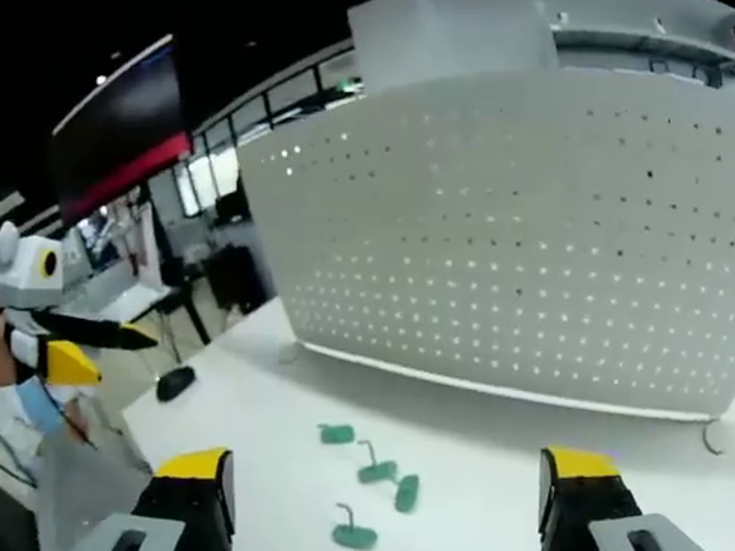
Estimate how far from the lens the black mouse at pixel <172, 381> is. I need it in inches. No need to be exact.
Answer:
20in
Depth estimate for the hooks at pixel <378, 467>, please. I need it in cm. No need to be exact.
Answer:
31cm
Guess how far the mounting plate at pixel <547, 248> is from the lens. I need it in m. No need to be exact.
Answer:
0.27m
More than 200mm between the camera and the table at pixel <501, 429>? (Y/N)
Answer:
Y
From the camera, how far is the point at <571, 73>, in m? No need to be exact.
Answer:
0.19m
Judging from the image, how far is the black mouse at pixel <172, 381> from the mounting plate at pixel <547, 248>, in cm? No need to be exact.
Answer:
64cm
